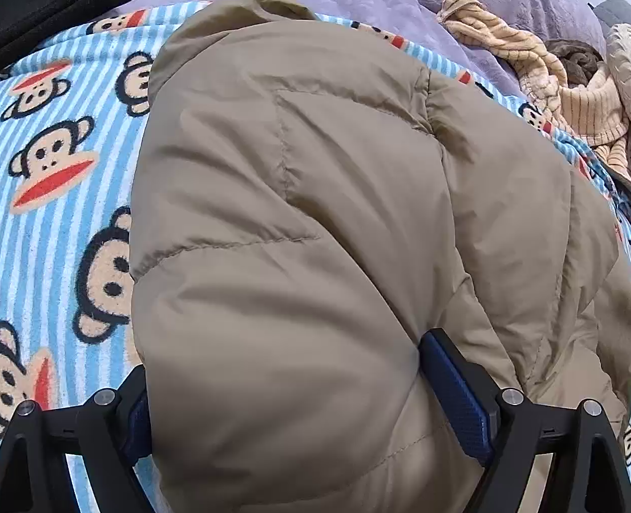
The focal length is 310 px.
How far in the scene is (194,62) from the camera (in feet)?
0.340

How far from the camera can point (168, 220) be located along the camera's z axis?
8.6 cm

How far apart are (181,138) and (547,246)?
143mm

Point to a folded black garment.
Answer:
(2, 34)

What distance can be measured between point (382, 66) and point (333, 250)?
7.9 cm

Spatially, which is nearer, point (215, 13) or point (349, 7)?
point (215, 13)

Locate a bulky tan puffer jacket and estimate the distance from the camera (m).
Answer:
(305,231), 0.085 m

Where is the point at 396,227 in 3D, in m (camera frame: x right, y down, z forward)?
(0.025, -0.009, 0.092)

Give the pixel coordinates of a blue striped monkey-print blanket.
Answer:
(27, 215)

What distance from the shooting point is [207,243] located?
8.3 centimetres

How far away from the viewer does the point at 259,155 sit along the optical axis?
8.7 cm

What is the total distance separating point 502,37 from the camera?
1.261 feet

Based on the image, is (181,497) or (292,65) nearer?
(181,497)

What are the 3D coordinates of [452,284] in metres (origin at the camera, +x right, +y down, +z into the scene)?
(0.048, 0.010, 0.100)

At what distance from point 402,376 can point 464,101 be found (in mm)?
114

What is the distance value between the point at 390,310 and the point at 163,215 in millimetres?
76

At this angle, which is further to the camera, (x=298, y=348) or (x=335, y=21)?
(x=335, y=21)

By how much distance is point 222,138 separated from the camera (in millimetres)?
88

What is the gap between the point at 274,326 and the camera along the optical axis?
3.02 inches

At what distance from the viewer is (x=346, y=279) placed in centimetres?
8.5
